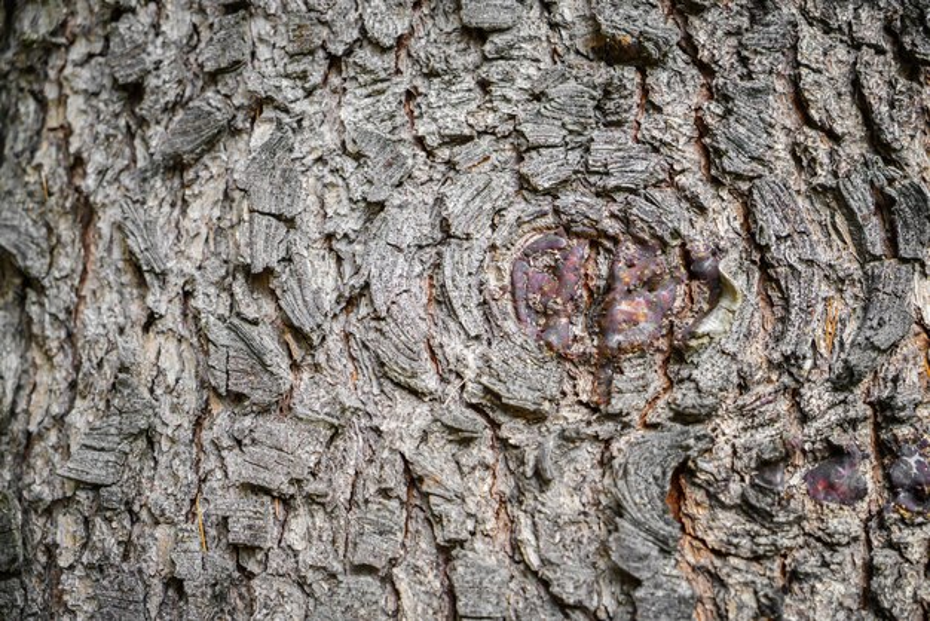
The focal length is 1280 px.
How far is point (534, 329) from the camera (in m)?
0.44
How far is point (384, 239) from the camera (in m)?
0.45
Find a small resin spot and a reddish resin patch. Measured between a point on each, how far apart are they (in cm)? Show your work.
Small resin spot: pixel (837, 480), depth ~ 43.2 cm
Reddish resin patch: pixel (609, 297), depth ~ 43.7 cm
Gap across the image ~ 9.8 cm
Depth gap = 43.7 - 43.2 = 0.5 cm
Distance = sqrt(gap across the image**2 + depth gap**2) = sqrt(9.8**2 + 0.5**2) = 9.8 cm
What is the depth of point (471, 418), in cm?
43.5
